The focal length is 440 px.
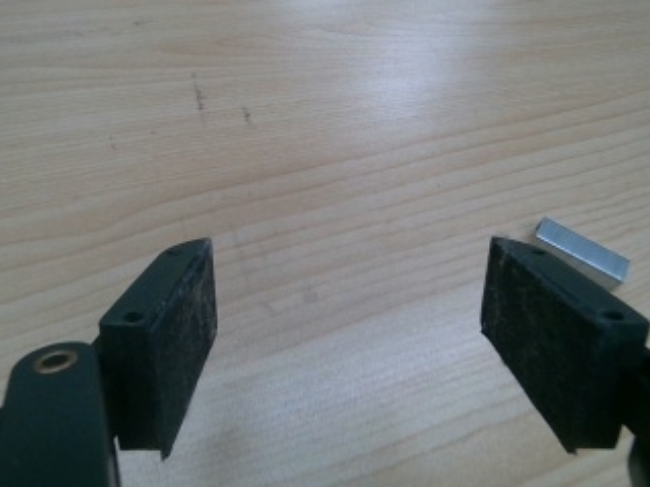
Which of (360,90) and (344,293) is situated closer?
(344,293)

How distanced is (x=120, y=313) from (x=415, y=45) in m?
0.249

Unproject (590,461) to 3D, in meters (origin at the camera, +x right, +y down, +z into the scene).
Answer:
(0.083, 0.069, 0.142)

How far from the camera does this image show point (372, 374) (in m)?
0.150

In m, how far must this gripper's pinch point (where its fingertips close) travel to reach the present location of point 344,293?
0.053

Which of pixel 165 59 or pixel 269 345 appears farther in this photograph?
pixel 165 59

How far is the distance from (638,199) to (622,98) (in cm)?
7.9

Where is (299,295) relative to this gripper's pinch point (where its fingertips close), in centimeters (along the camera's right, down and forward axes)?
(-1.4, 1.2, 4.9)

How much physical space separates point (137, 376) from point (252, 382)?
8.0 cm

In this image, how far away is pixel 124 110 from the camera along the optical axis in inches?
8.15

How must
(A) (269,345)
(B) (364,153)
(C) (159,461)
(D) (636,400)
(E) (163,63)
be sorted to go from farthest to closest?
(E) (163,63) → (B) (364,153) → (A) (269,345) → (C) (159,461) → (D) (636,400)

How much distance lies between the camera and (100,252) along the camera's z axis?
0.537 feet

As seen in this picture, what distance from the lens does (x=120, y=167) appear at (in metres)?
0.187

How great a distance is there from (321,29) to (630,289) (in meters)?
0.209

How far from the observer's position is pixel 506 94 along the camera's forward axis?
24.6 centimetres

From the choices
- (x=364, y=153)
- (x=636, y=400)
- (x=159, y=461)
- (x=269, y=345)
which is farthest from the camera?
(x=364, y=153)

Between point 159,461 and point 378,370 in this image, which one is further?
point 378,370

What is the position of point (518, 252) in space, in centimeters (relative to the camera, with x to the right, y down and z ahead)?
(4.1, 0.2, 9.5)

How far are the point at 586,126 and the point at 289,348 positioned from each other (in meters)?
0.198

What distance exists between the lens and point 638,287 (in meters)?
0.182

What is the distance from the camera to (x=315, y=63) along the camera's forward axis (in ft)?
0.797

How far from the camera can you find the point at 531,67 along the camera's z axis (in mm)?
262

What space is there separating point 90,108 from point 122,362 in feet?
0.593

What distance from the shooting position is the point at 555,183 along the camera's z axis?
0.691ft

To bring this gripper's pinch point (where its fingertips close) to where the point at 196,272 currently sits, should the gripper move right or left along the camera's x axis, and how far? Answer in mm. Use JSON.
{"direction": "left", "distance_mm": 31}

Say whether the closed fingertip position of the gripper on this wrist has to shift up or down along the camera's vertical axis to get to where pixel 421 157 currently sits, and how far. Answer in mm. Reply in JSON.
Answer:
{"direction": "up", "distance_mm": 48}

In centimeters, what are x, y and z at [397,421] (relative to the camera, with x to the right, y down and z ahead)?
(2.3, 5.7, 14.2)
